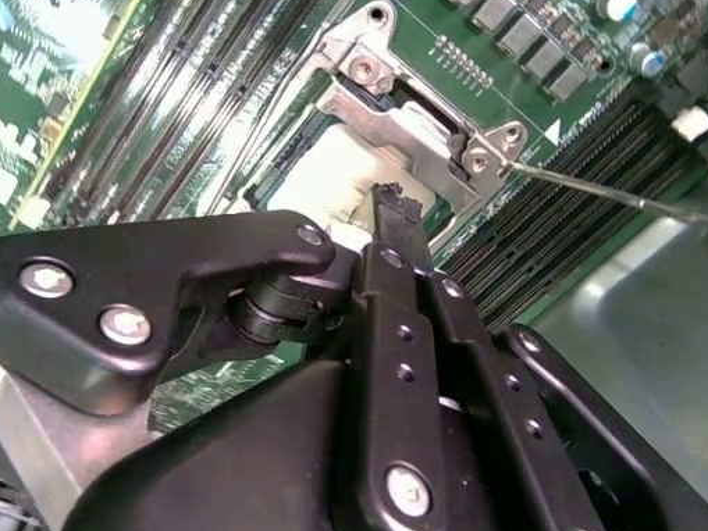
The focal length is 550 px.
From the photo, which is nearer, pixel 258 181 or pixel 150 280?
pixel 150 280

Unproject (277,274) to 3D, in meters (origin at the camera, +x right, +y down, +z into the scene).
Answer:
(-0.015, 0.002, 0.109)

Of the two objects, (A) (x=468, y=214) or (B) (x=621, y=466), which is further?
(A) (x=468, y=214)

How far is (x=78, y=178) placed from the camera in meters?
0.170

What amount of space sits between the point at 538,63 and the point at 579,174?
1.69 inches

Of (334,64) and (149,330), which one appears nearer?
(149,330)

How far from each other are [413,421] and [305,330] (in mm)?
46

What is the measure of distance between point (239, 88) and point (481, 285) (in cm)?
10.9

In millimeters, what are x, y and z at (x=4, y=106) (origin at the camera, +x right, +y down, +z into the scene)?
(-105, -48, 161)

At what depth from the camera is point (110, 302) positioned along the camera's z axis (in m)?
0.074

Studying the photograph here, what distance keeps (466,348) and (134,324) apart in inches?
2.36

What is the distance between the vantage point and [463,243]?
0.629 feet

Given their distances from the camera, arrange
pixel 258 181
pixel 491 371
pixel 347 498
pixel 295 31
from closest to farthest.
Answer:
pixel 347 498
pixel 491 371
pixel 295 31
pixel 258 181

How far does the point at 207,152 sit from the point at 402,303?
94mm

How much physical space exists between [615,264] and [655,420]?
0.061 metres

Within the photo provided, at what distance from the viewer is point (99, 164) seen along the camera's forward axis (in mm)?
168

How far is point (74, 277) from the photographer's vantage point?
7.5 centimetres

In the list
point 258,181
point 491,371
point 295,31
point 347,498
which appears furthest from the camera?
point 258,181

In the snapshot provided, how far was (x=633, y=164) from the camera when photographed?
0.586 feet

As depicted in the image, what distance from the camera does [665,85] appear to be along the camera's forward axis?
15.4cm

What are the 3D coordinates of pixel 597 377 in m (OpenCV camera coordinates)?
(0.081, 0.037, 0.185)

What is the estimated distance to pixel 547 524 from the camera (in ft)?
0.232

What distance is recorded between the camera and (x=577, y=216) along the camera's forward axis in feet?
0.617
